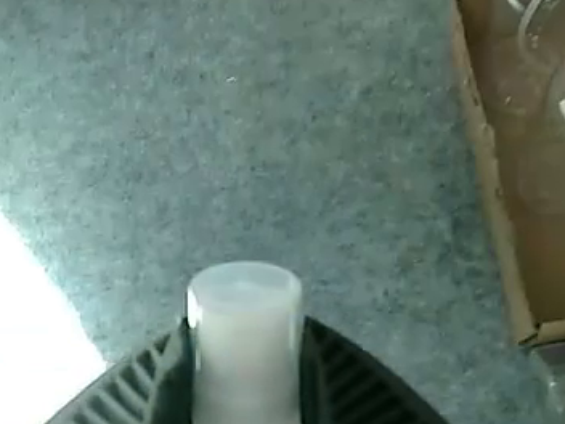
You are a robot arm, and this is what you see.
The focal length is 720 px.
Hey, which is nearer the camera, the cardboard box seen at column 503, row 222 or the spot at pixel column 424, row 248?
The cardboard box seen at column 503, row 222 is closer.
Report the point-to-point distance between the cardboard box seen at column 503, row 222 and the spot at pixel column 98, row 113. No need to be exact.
roughly 23 cm
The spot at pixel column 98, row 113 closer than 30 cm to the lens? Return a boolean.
false
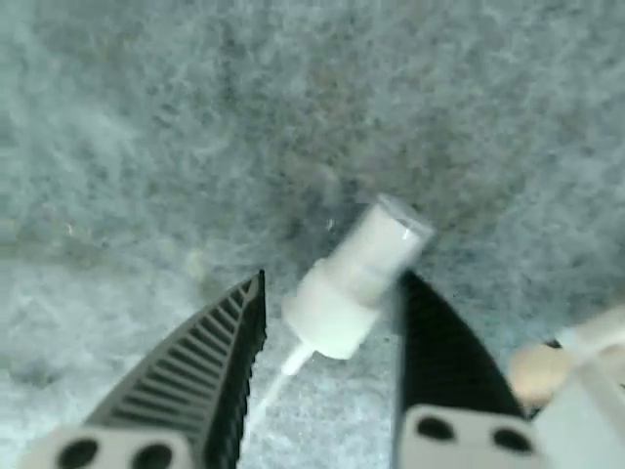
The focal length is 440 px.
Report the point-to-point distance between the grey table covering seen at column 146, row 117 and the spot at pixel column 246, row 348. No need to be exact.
roughly 7 cm
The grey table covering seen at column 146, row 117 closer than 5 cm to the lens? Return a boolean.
false
